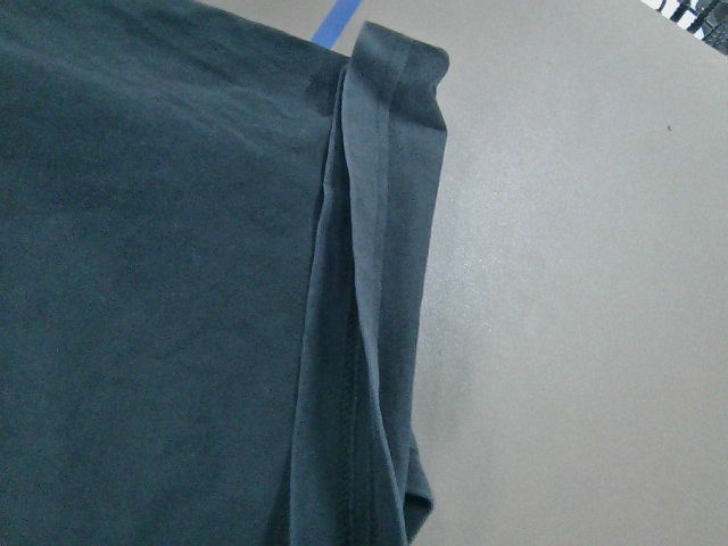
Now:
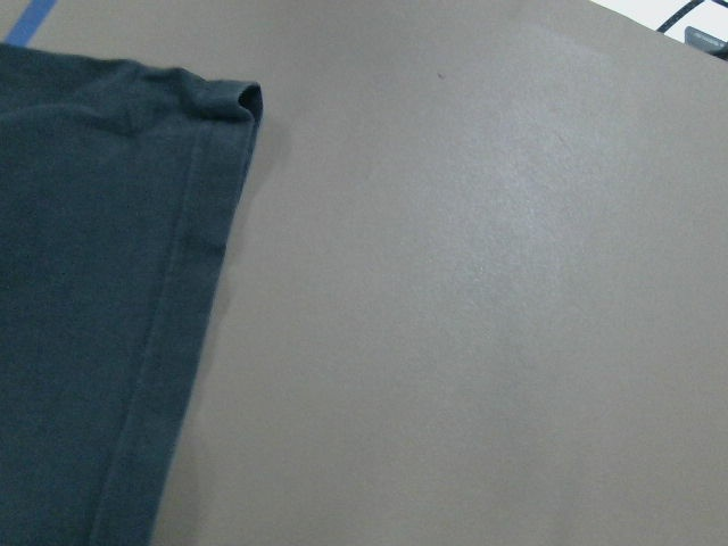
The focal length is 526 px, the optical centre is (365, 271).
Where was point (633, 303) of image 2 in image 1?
out of view
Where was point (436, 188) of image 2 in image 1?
[672, 226]
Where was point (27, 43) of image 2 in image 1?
[330, 46]
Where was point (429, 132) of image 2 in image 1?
[662, 177]
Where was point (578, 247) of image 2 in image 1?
out of view
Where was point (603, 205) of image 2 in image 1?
out of view
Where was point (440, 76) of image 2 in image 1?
[664, 130]
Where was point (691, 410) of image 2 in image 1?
out of view
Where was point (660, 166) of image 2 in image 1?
out of view
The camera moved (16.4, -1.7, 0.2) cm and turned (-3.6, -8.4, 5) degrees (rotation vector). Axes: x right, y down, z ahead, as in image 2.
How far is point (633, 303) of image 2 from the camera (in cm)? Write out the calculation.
In image 1: out of view, so can't triangulate
Estimated depth ≈ 24.6 cm
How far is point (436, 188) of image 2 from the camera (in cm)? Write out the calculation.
In image 1: (672, 226)
Lens distortion: small
Corrected for the turn = (672, 226) rotated by (3.6, 8.4, -5) degrees = (782, 152)
Parallax in x = 782 - 436 = 346 px
Pixels from centre = 782 - 365 = 417 px
Depth = (focal length * move right - pixels from centre * move ahead) / parallax = (526 * 16.4 - 417 * 0.2) / 346 = (8626.4 - 83.4) / 346 = 8543 / 346 = 24.7 cm
